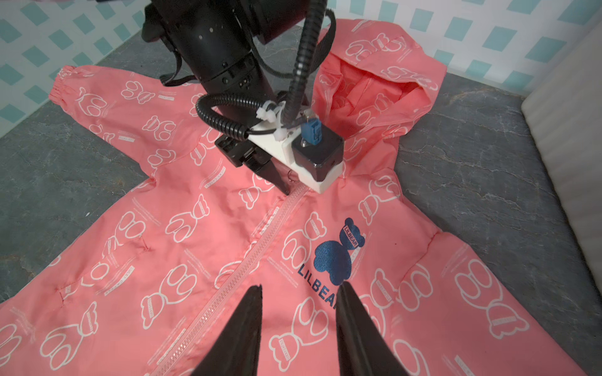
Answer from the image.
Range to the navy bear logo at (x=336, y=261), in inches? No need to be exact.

I'd say 9in.

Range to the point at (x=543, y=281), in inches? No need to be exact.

I'd say 9in.

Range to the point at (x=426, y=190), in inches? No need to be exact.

I'd say 11in.

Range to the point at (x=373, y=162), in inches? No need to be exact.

I'd say 11in.

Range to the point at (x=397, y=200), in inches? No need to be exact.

I'd say 10in.

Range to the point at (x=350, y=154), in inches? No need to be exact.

I'd say 12in.

